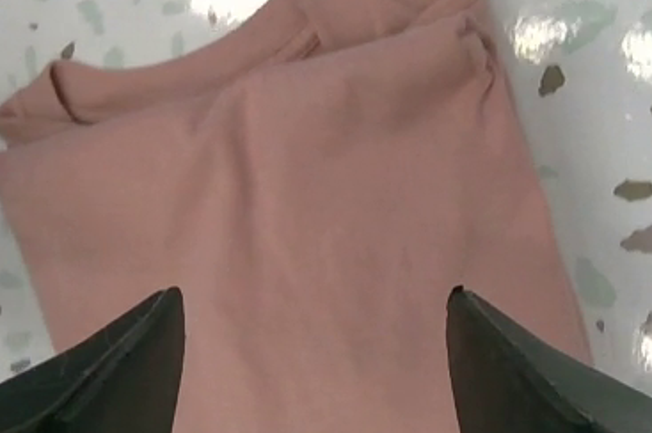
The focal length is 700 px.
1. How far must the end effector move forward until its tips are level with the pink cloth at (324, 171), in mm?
107 millimetres
